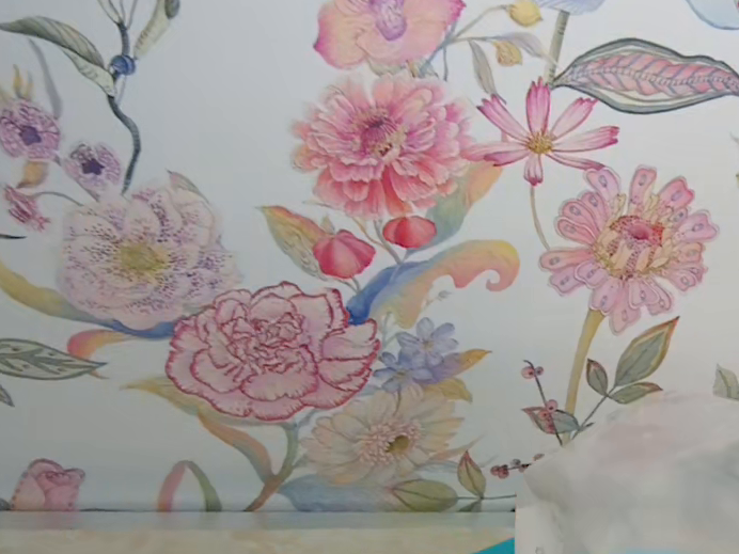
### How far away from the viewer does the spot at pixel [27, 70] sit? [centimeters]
49.5

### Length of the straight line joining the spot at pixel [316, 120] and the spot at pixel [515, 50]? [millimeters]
140

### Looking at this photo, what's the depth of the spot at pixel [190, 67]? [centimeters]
49.1

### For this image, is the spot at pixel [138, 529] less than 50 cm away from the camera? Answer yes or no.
no

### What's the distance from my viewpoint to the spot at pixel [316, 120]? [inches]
20.0

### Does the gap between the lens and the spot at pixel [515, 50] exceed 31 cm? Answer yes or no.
yes

